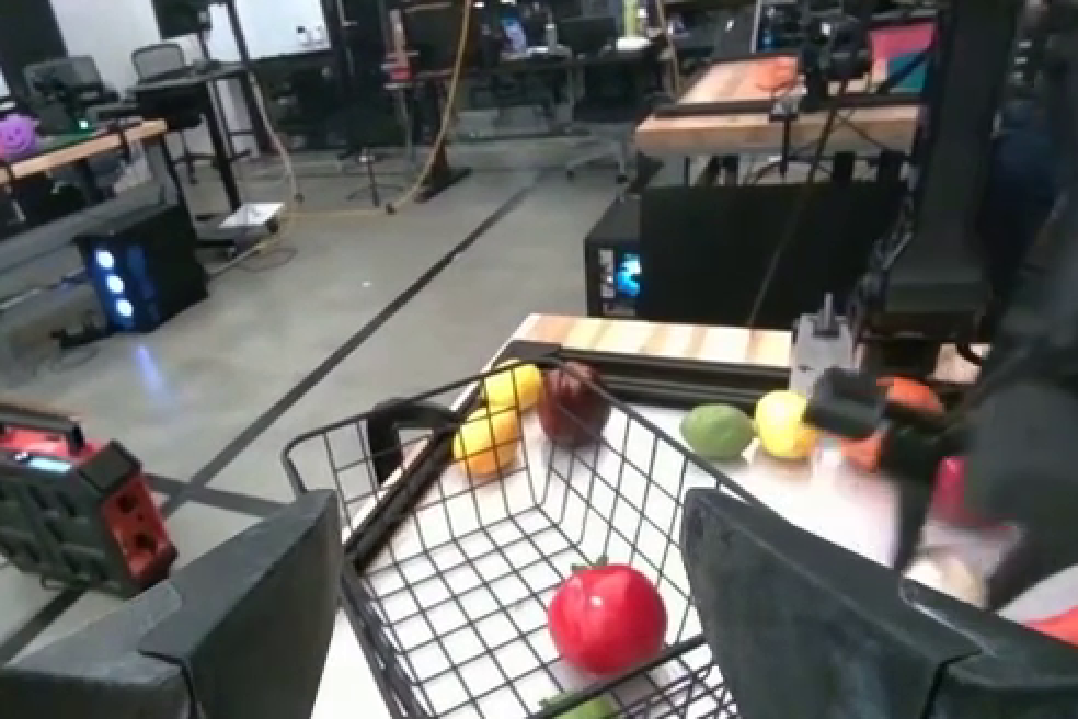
So between the computer tower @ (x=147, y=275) and the round green pebbled fruit @ (x=717, y=426), which one is the smaller item in reality?
[A] the computer tower
[B] the round green pebbled fruit
Answer:
[B]
Moving the round yellow fruit @ (x=785, y=437) toward the computer tower: is that a move to the left or to the right in this view?
[A] right
[B] left
Answer:
[B]
Moving the round green pebbled fruit @ (x=717, y=426) horizontally to reach the computer tower: right or left?
[A] left
[B] right
Answer:
[A]
In this wrist-camera image, is the computer tower closer to the camera than the round yellow fruit @ (x=785, y=437) or farther from it?
[A] closer
[B] farther
Answer:
[B]
As seen in the frame, should the computer tower be carried up or down to reach the round yellow fruit @ (x=785, y=437)?
[A] up
[B] down
Answer:
[B]
The round green pebbled fruit @ (x=717, y=426) stays put; to reach it, must the computer tower move farther from the camera or closer to it?
[A] closer
[B] farther
Answer:
[A]
With the round green pebbled fruit @ (x=717, y=426) as the fixed target, is the computer tower moved down or up in the image?
[A] down
[B] up
Answer:
[A]
